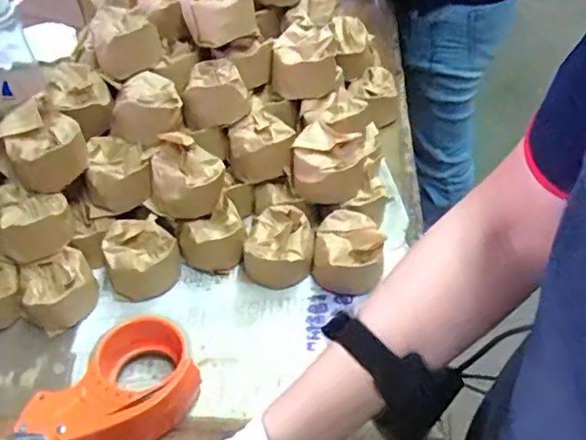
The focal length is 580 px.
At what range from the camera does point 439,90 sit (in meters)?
1.202

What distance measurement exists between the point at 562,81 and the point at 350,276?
0.329 m

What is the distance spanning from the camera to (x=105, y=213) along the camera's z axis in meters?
0.638

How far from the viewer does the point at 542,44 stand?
48.18 inches

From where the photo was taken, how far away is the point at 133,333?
54.3 cm

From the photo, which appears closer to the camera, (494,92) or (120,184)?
(120,184)

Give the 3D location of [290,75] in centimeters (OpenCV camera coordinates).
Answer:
(-0.3, -18.4, 73.5)

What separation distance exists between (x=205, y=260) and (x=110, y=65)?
25.9 cm

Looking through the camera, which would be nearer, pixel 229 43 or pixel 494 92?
pixel 229 43

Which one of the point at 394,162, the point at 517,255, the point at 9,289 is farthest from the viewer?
the point at 394,162

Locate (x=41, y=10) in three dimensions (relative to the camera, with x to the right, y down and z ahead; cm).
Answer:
(-47.7, -39.8, 108.0)

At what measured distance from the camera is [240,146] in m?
0.661

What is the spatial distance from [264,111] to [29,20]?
74.0cm

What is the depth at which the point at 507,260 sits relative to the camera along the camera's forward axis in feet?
1.204

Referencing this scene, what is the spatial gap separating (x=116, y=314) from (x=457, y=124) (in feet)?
3.067

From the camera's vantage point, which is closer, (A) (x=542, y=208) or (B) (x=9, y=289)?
(A) (x=542, y=208)

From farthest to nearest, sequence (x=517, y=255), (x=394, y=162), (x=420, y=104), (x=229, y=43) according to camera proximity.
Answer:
(x=420, y=104)
(x=394, y=162)
(x=229, y=43)
(x=517, y=255)

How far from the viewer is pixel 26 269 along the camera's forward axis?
23.38 inches

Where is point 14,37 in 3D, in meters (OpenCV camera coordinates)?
(-0.502, -0.328, 1.023)

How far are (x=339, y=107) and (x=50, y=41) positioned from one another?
652 millimetres

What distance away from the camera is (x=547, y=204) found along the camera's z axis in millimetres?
348

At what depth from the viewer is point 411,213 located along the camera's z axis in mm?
705

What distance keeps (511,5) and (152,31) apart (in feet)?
2.453
